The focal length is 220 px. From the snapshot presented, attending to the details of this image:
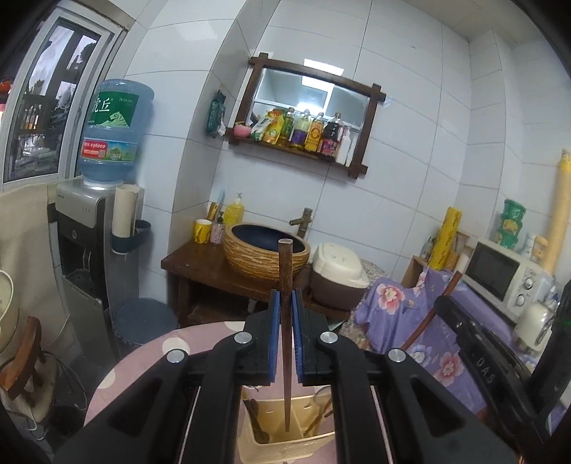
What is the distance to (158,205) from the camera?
0.788 metres

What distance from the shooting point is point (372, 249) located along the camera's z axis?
1238 mm

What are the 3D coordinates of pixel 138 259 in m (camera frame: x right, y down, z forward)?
(-0.696, 0.096, 0.858)

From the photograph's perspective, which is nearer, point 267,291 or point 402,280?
point 267,291

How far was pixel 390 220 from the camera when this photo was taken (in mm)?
1185

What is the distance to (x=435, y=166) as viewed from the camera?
1.073 m

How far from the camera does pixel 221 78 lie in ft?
2.457

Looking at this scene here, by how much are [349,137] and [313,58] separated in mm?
555

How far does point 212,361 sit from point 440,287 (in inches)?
46.52

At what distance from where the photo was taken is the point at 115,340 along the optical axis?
0.677 m

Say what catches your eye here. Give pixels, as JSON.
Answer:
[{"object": "cutlery caddy", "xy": [286, 443]}]

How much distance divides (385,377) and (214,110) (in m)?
0.996

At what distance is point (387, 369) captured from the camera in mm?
61

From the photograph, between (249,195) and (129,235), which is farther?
(249,195)

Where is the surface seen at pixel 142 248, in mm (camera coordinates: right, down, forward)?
(-656, 44, 843)

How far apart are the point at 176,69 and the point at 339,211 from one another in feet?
3.581

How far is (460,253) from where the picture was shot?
929 mm

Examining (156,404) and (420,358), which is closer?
(156,404)
